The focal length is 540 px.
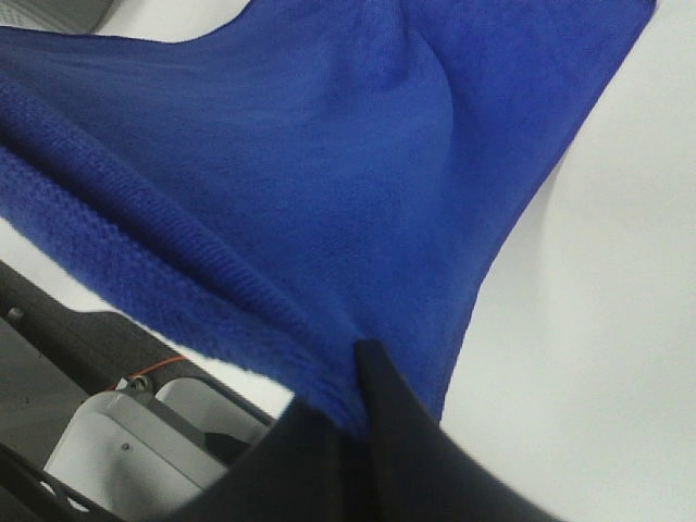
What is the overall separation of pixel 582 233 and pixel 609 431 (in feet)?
0.459

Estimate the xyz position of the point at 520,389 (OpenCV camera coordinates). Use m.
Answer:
(0.126, 0.108, 0.402)

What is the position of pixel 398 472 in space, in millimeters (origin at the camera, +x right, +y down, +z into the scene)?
(7, 30, 71)

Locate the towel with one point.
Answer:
[306,175]

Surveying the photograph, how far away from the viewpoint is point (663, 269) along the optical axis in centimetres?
38.5

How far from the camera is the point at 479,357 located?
0.412 m

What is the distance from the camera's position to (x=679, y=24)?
40.0cm

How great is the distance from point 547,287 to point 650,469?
0.451 feet

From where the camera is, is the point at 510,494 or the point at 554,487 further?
the point at 554,487

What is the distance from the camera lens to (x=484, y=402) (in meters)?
0.408

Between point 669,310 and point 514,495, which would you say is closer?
point 514,495

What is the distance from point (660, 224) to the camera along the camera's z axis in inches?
15.31

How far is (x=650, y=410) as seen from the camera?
377 millimetres

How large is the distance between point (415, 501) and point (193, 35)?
526 millimetres

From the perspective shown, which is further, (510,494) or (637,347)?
(637,347)

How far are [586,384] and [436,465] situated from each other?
14.24 inches

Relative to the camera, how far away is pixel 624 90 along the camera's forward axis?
40.6 cm

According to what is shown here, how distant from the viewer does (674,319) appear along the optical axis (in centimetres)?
37.9
